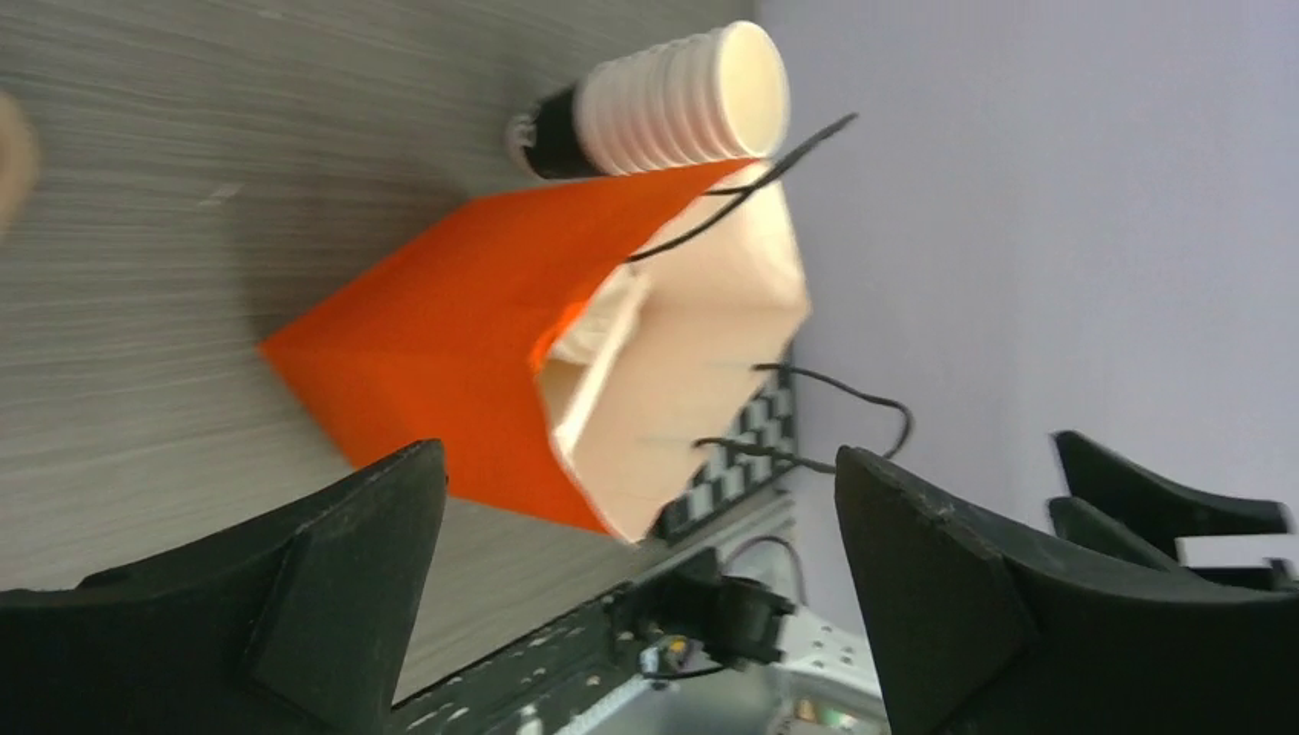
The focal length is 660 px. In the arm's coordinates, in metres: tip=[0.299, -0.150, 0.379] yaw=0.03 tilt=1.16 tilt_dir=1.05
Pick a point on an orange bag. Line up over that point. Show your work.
Orange bag: pixel (408, 360)
Where the gripper would land: (163, 413)
Error right in the image ≈ 0.055 m
Error up in the image ≈ 0.027 m
Image right, in the arm's axes = (cos(yaw), sin(yaw)) = (cos(0.03), sin(0.03)) = (1.000, 0.030)
Image up, in the arm's axes = (-sin(yaw), cos(yaw)) = (-0.030, 1.000)
Move = error right · image right + error up · image up = 0.055 · (1.000, 0.030) + 0.027 · (-0.030, 1.000) = (0.054, 0.029) m
New position = tip + move = (0.299, -0.150) + (0.054, 0.029) = (0.353, -0.121) m
Length of the move = √(0.054² + 0.029²) = 0.061 m
Lined up before moving (within 0.02 m)? 0.061 ≥ 0.02, so no
